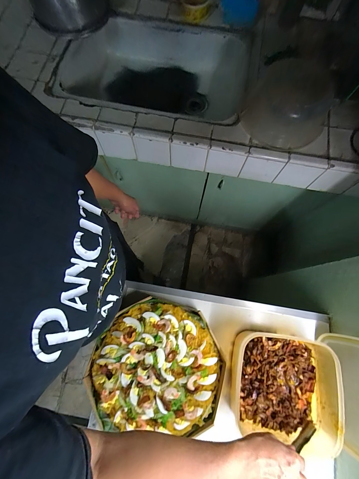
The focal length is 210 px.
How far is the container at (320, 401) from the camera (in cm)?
47.9
